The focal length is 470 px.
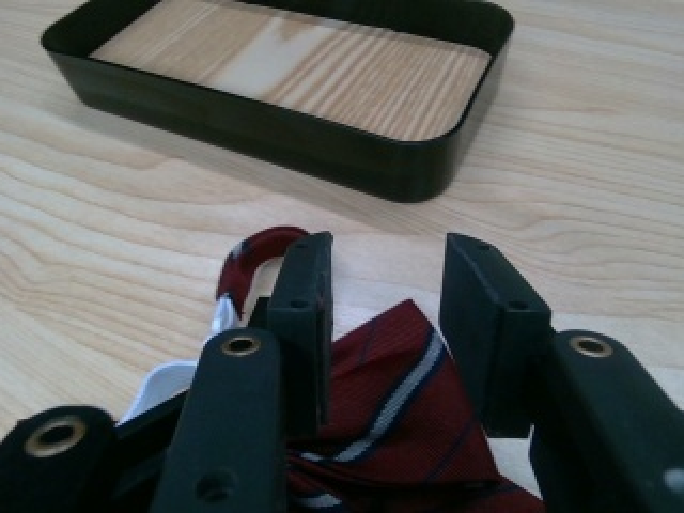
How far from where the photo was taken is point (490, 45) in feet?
0.682

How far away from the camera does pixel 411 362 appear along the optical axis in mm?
130

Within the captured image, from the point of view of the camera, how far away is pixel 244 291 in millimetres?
159

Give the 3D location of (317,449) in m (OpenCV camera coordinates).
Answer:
(-0.006, 0.049, 0.118)

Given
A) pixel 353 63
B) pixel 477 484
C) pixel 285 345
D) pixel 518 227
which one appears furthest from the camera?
pixel 353 63

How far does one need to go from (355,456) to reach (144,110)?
174 millimetres

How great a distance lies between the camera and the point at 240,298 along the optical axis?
0.517 ft

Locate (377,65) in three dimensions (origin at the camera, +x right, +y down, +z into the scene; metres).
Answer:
(0.016, -0.088, 0.213)

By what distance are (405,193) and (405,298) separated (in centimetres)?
4.1

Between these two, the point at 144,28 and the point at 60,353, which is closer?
the point at 60,353

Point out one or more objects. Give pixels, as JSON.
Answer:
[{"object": "tie", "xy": [400, 398]}]

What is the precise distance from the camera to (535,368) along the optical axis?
2.88 inches

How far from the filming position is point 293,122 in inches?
6.60

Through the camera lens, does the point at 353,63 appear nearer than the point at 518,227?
No

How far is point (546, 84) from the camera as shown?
210 millimetres

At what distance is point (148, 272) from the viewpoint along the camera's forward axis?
0.168 metres

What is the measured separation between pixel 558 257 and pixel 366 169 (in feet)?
0.241

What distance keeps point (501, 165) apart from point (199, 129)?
12.6cm
